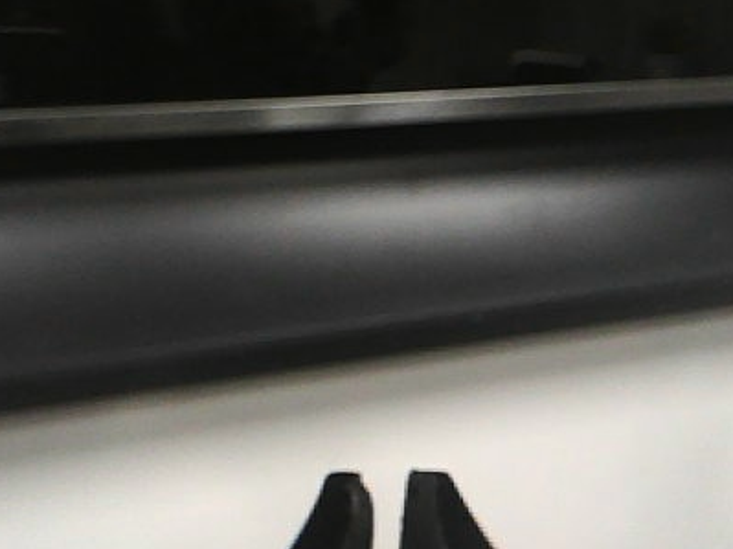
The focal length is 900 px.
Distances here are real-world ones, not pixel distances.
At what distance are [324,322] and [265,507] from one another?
0.444 feet

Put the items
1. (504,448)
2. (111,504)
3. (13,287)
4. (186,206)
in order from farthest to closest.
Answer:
(504,448) → (111,504) → (186,206) → (13,287)

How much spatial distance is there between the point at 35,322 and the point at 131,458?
0.360ft

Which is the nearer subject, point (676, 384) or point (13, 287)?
point (13, 287)

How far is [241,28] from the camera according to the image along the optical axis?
449 mm

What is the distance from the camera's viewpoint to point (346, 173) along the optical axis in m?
0.462

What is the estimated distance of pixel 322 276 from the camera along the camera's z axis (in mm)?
445

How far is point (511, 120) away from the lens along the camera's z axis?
483 mm

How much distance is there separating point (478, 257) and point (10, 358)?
22.9 centimetres

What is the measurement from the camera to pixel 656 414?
587 millimetres

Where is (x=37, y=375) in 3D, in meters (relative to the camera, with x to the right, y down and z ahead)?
(-0.139, 0.043, 0.389)

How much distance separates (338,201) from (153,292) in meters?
0.103

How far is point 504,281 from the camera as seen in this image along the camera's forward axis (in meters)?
0.469

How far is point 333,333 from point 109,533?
17.0cm

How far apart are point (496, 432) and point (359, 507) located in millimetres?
465

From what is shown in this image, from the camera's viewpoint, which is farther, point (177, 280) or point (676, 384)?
point (676, 384)

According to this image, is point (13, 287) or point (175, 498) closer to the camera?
point (13, 287)

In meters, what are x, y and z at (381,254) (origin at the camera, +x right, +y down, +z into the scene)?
(0.007, -0.010, 0.457)

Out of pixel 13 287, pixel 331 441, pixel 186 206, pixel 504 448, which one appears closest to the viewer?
pixel 13 287

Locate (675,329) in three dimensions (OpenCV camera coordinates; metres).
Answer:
(0.199, 0.036, 0.581)

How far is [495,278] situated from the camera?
0.469m

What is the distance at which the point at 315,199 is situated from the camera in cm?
45.5

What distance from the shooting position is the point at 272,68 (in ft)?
1.494
